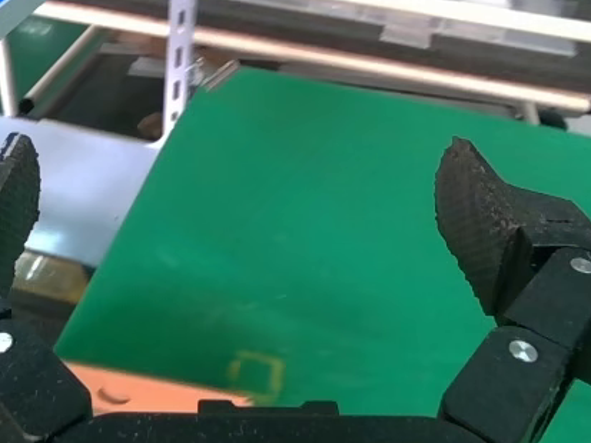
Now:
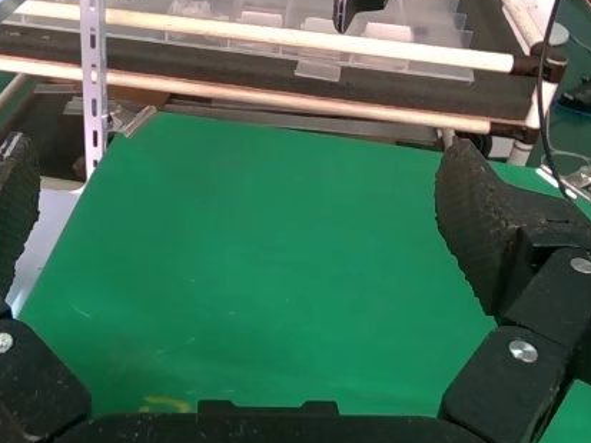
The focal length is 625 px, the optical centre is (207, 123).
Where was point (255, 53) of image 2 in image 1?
[339, 15]
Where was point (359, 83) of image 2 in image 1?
[450, 51]
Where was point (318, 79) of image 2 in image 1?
[406, 45]
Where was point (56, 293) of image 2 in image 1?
[139, 241]
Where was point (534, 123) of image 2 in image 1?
out of view
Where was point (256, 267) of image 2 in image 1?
[347, 229]
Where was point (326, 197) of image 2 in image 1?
[419, 163]
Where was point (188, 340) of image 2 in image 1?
[277, 296]
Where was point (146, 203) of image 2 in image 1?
[231, 156]
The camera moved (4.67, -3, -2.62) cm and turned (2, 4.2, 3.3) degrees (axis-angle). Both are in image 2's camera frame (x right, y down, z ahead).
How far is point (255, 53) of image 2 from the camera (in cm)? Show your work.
Same point in image 1: (339, 15)
Lens distortion: small
With the camera's turn undone = (339, 15) rotated by (-2, -4.2, -3.3) degrees = (286, 33)
Disparity in x = 286 - 255 = 31 px
Pixels from centre = 286 - 207 = 79 px
Depth = (focal length * move right - pixels from centre * move ahead) / disparity = (625 * 4.67 - 79 * (-2.62)) / 31 = (2918.75 - (-206.98)) / 31 = 3125.73 / 31 = 100.8 cm
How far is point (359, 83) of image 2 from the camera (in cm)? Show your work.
Same point in image 1: (450, 51)
Lens distortion: small
With the camera's turn undone = (450, 51) rotated by (-2, -4.2, -3.3) degrees = (394, 62)
Disparity in x = 394 - 359 = 35 px
Pixels from centre = 394 - 207 = 187 px
Depth = (focal length * move right - pixels from centre * move ahead) / disparity = (625 * 4.67 - 187 * (-2.62)) / 35 = (2918.75 - (-489.94)) / 35 = 3408.69 / 35 = 97.4 cm
